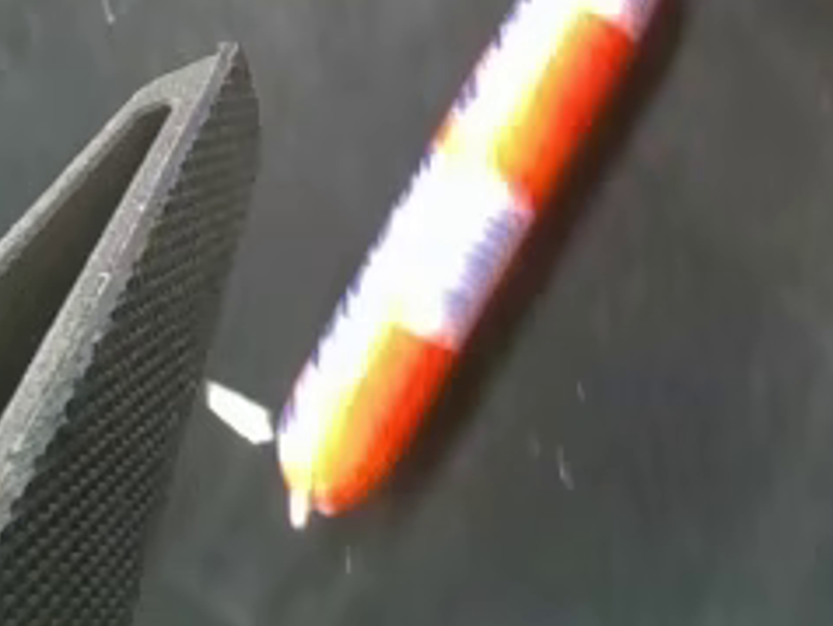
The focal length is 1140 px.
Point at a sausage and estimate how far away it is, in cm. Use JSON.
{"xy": [470, 211], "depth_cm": 28.0}
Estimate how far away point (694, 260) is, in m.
0.283
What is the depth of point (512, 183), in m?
0.280
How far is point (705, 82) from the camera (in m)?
0.294
